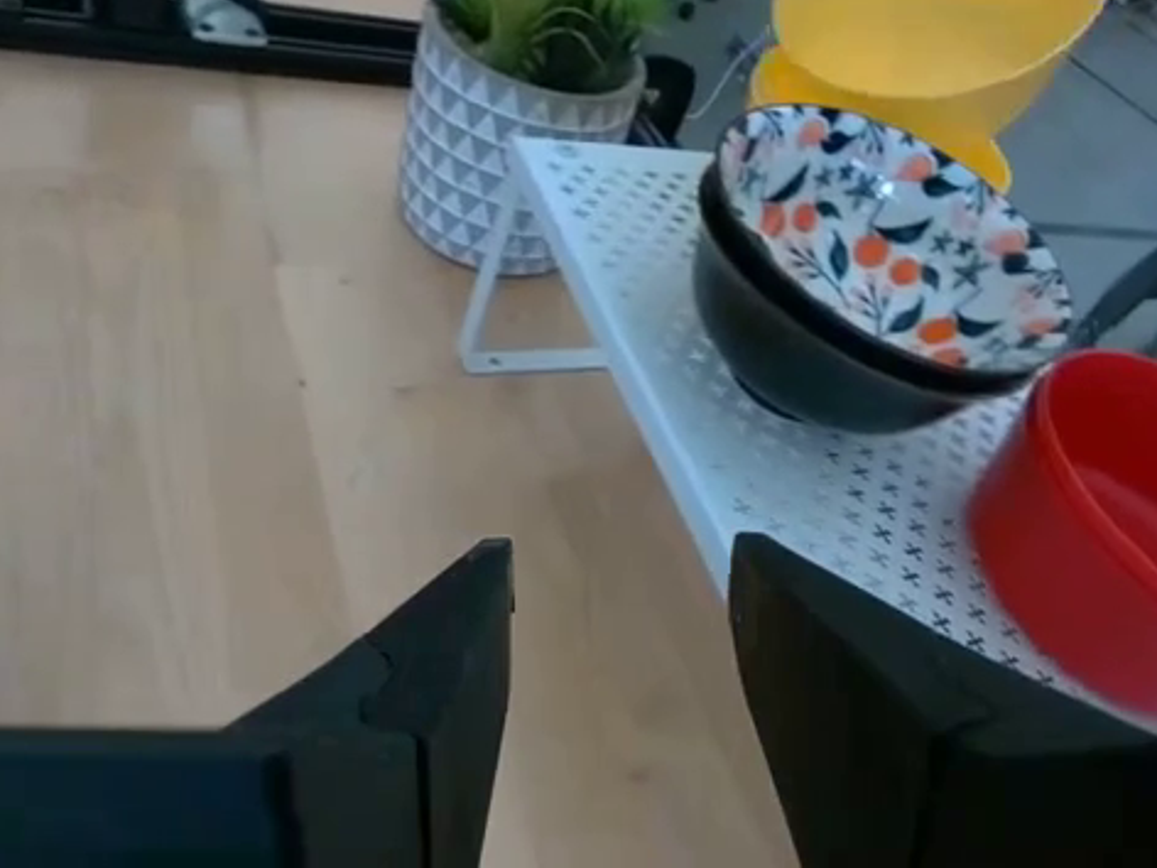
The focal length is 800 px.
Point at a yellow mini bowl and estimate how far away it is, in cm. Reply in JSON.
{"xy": [783, 84], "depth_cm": 35.2}
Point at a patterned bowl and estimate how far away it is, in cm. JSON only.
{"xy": [895, 243], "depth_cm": 28.9}
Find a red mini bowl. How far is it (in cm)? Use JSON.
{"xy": [1148, 491], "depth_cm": 28.1}
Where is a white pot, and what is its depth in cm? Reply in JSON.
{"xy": [476, 106], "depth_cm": 42.1}
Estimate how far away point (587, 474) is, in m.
0.418
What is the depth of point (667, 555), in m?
0.398
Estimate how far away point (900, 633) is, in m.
0.075
